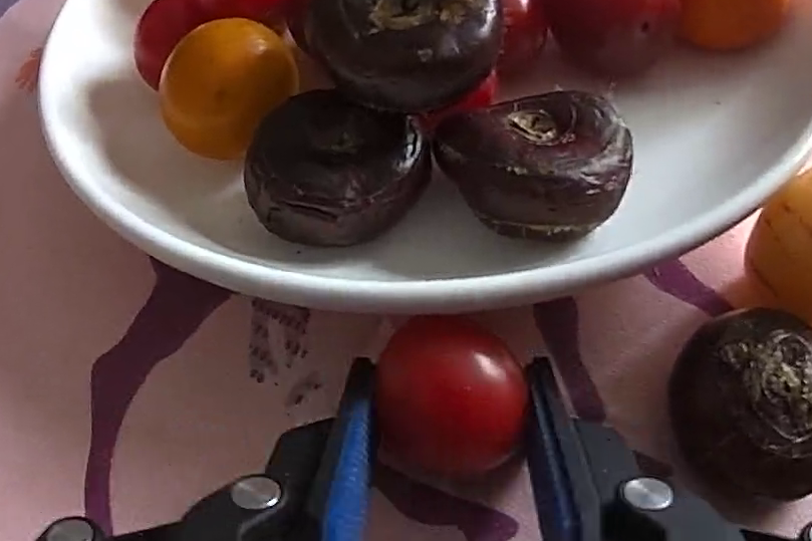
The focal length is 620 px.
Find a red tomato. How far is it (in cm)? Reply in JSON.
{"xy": [449, 387], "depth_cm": 10.4}
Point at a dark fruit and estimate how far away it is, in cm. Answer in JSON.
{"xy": [538, 166], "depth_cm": 12.5}
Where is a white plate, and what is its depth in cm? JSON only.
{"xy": [722, 128], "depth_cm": 16.0}
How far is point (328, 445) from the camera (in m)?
0.09
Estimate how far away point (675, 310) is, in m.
0.14
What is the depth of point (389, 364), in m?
0.11
